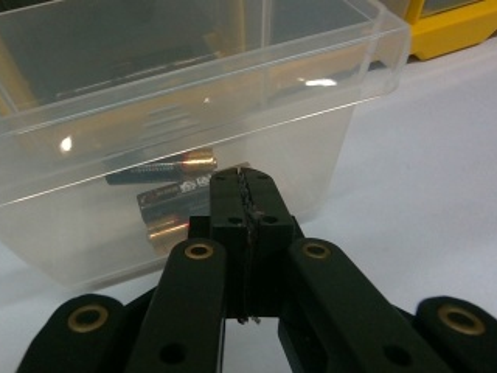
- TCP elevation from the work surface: 4.4 centimeters
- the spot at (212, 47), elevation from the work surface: 3.2 centimeters
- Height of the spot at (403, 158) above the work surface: 0.0 centimeters
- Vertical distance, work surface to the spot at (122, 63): 4.0 centimeters
